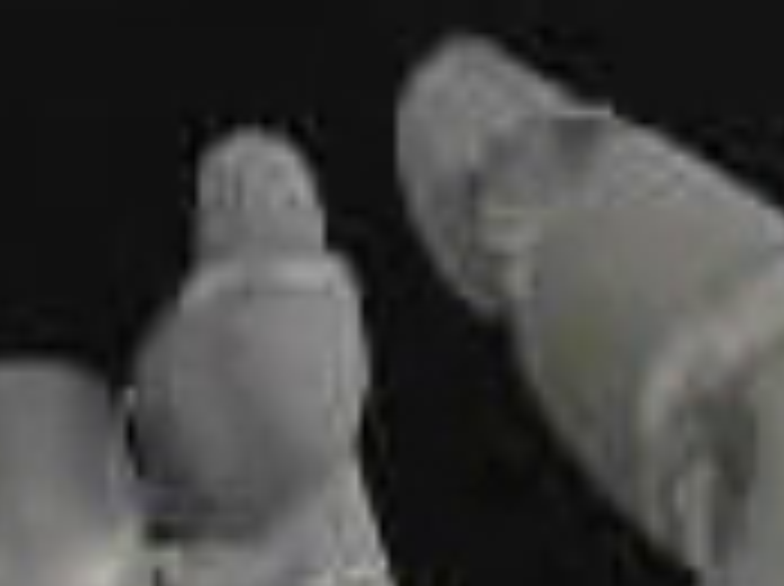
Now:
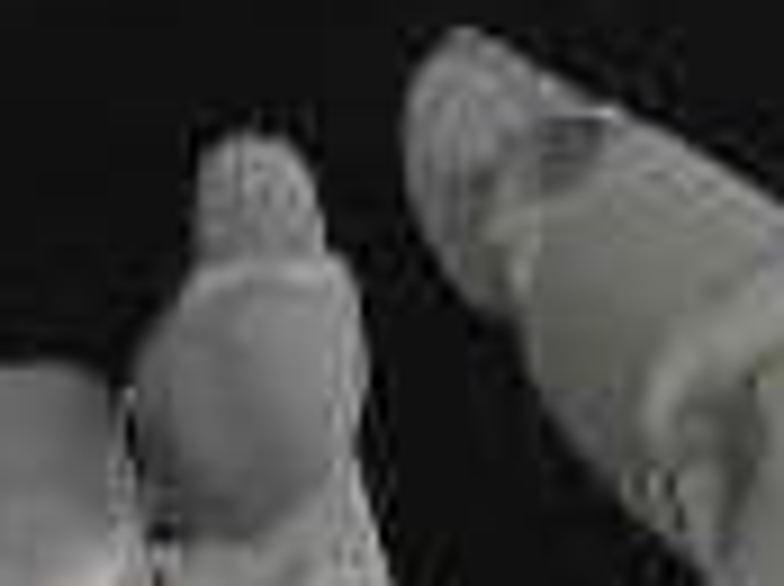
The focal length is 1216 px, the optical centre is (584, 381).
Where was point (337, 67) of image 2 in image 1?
[341, 66]
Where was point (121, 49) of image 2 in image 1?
[130, 45]
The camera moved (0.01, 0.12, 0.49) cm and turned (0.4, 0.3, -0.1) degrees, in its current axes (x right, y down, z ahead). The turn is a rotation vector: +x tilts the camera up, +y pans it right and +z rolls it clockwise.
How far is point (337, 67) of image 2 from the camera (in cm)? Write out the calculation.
In image 1: (341, 66)
Lens distortion: too large to triangulate
Depth by eye ≈ 78.7 cm
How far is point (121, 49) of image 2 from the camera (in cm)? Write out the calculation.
In image 1: (130, 45)
Lens distortion: too large to triangulate
Depth by eye ≈ 75.2 cm
